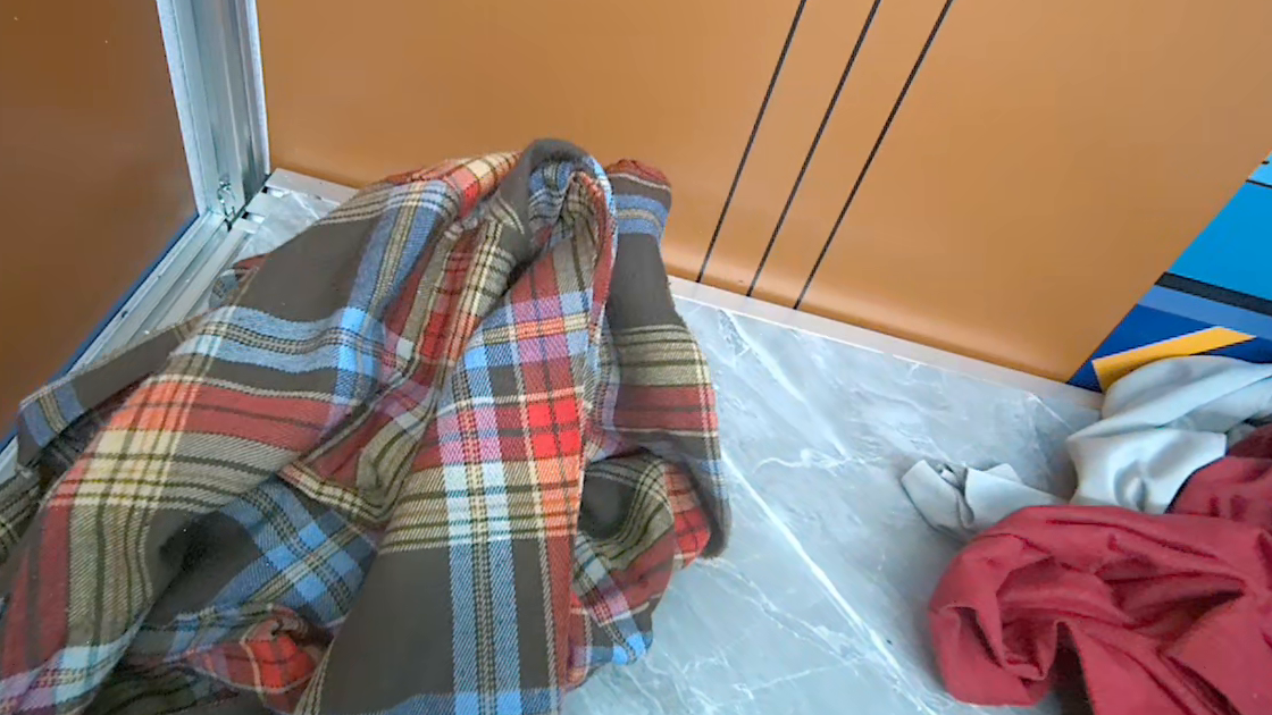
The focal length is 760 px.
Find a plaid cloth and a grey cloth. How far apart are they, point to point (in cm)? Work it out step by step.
Plaid cloth: at (337, 523), depth ≈ 27.3 cm
Grey cloth: at (1186, 405), depth ≈ 47.2 cm
Offset in the image plane ≈ 46.9 cm
Depth offset = 47.2 − 27.3 = 19.9 cm
Straight-line distance = √(offset in the image plane² + depth offset²) = √(46.9² + 19.9²) = 50.9 cm
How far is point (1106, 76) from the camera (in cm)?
42.1
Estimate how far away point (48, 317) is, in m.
0.411
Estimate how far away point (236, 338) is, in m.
0.253
